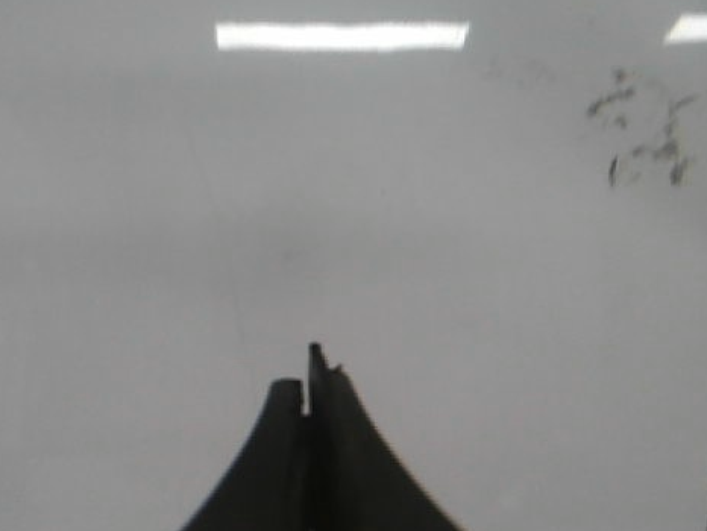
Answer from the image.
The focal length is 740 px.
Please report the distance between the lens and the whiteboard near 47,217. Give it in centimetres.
It's 33.9 cm away.

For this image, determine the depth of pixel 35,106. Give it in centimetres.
The camera is 32.2 cm from pixel 35,106.

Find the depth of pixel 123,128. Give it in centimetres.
Around 32.8 cm.

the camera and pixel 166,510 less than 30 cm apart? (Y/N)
N

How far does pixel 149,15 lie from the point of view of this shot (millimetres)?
It's roughly 314 mm from the lens.

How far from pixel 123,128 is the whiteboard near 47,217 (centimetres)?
Around 5.7 cm, point to point.

